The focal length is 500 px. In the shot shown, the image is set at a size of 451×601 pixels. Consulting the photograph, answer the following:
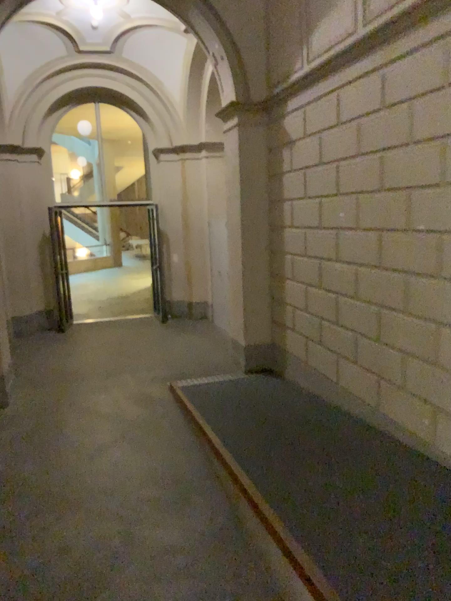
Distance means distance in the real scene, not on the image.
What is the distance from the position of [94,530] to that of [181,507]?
0.56 m

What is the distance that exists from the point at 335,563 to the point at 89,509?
1.79m

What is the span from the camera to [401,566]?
2.21 meters

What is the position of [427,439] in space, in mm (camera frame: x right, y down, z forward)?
(1329, 927, 3330)

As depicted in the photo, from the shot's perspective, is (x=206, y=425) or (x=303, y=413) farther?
(x=303, y=413)

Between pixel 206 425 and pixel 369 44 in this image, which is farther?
pixel 206 425

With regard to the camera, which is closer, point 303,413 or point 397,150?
point 397,150

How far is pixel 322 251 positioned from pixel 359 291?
750 mm

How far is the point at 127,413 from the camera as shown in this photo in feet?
16.1

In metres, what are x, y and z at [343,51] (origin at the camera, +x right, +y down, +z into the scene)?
(0.91, -1.92, 3.92)

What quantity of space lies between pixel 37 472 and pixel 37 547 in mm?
929

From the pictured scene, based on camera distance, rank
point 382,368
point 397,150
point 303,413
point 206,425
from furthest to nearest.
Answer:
point 303,413 → point 206,425 → point 382,368 → point 397,150

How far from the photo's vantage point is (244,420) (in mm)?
4262

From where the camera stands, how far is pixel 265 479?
3.15 meters

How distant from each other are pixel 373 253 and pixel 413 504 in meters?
1.80

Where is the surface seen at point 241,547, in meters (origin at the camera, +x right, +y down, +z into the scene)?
(0.09, 1.44, 2.91)

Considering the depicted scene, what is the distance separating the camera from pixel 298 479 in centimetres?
311

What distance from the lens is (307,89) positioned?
4.56m

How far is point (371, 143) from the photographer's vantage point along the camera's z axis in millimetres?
3674

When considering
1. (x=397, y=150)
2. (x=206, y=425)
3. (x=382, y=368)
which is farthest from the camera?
(x=206, y=425)

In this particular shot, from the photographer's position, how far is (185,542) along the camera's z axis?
298 centimetres

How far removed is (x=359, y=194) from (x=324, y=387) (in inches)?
74.2

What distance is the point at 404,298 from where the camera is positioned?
345 cm
